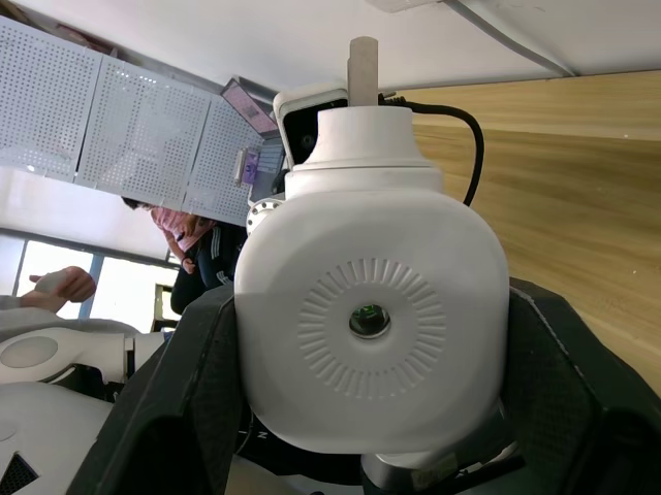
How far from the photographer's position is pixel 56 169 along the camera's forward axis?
4.671 feet

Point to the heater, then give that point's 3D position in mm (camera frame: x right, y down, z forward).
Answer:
(372,319), at (9, 16, 84)

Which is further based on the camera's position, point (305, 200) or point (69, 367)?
point (69, 367)

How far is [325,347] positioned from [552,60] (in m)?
0.45

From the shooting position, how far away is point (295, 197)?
0.08m

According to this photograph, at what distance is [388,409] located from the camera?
84mm

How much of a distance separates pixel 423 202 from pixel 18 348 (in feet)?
1.28

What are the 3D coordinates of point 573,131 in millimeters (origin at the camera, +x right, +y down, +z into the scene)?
(216, -100, 355)

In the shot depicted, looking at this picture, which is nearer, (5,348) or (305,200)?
(305,200)

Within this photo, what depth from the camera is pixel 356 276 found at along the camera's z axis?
0.08 metres

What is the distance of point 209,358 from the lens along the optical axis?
68 mm

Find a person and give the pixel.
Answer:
(190,232)

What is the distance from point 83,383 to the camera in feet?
1.09

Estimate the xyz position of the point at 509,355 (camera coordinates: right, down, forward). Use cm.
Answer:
(3.8, 2.4, 8.4)

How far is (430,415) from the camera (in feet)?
0.28

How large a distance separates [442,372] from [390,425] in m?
0.02

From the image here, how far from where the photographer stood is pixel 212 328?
0.07 meters

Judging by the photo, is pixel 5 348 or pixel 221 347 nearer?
pixel 221 347

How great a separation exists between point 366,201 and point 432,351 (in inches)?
1.31
